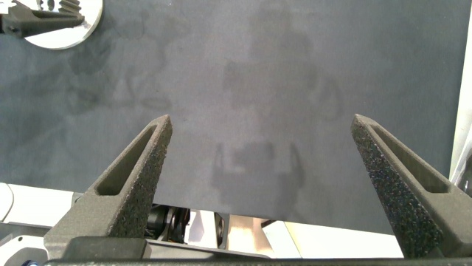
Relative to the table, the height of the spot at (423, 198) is ten inches.
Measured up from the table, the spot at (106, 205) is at eleven inches.
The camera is thirteen inches above the table.
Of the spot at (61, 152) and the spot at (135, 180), the spot at (61, 152) is lower.
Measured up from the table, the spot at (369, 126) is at nine inches.
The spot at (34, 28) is three inches above the table.
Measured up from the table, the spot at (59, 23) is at two inches.
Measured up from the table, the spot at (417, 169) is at ten inches.
